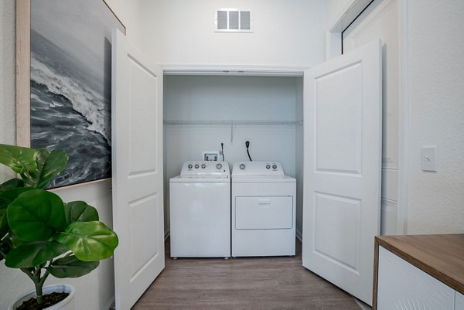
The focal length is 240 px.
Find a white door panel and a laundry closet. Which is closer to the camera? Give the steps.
White door panel: pixel (342, 168), depth ≈ 193.1 cm
Laundry closet: pixel (233, 122), depth ≈ 309.0 cm
Comparison: 193.1 < 309.0
Closer: white door panel
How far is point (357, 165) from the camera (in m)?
1.838
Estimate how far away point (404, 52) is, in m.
1.516
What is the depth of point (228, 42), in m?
2.308
